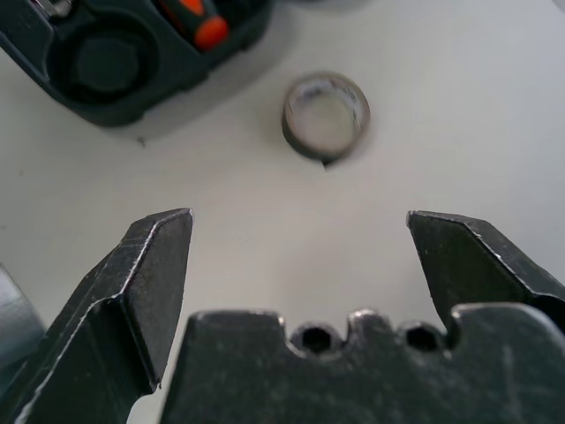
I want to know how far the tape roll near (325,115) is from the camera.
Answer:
8.4in
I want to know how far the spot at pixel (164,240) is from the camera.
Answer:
3.1in
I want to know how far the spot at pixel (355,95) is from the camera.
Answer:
8.7in
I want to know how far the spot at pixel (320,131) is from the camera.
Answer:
8.3in
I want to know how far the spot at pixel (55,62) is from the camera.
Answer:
7.1in
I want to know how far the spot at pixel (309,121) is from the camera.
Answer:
8.3in
